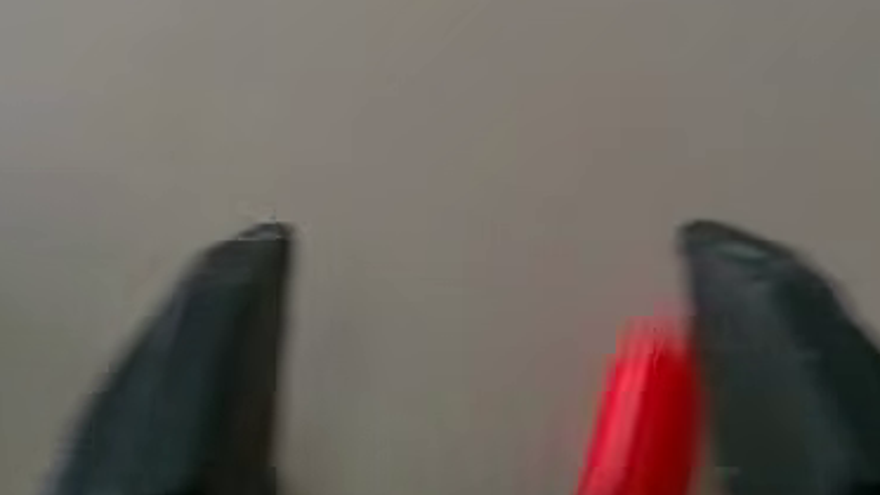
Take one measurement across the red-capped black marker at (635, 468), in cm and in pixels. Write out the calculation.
Physical size: about 1.7 cm
Edge pixels: (586, 457), (692, 482)
Size in pixels = sqrt((692 - 586)^2 + (482 - 457)^2) = 109 px
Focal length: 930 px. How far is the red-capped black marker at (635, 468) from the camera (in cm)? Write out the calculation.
Distance = focal length * physical size / size in pixels = 930 * 1.7 / 109 = 14.5 cm
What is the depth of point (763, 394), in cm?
9.7
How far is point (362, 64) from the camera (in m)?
0.181
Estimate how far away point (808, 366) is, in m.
0.089
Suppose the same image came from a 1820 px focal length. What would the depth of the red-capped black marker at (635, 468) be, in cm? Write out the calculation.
Distance = focal length * physical size / size in pixels = 1820 * 1.7 / 109 = 28.4 cm
